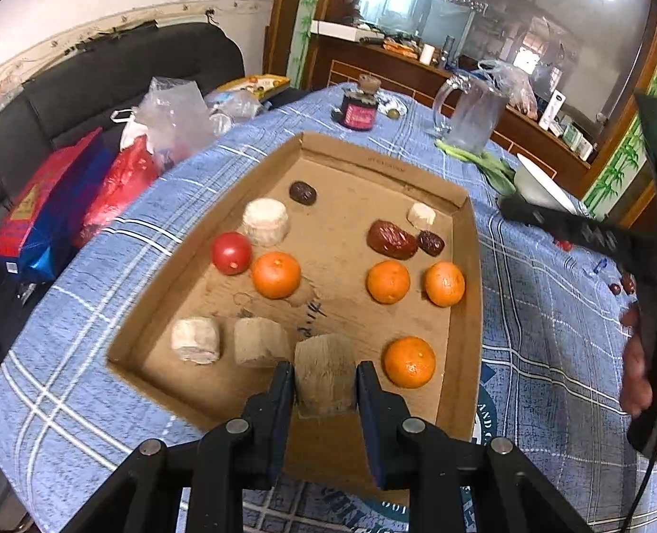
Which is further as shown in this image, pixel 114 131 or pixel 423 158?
pixel 114 131

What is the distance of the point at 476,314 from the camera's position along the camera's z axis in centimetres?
19.4

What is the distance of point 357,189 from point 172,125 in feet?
1.737

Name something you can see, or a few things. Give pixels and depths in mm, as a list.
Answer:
- blue plaid worktop (540, 354): 221 mm

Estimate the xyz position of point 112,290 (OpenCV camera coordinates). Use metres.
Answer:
(-0.156, 0.013, 0.169)

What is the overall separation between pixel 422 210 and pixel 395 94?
1.567 feet

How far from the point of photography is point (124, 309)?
0.548 ft

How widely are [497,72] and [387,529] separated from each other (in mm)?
1261

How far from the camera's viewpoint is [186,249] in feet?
0.595

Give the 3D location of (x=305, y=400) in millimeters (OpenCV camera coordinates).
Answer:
(-8, 48, 97)

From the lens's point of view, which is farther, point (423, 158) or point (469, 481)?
point (423, 158)

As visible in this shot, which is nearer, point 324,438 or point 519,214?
point 324,438

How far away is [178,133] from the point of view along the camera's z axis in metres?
0.581

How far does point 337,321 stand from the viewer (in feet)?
0.659

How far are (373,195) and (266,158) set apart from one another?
12.1 centimetres

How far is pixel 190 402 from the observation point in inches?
5.74

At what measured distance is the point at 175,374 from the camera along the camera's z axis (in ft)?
0.507

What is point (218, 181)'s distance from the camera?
271mm
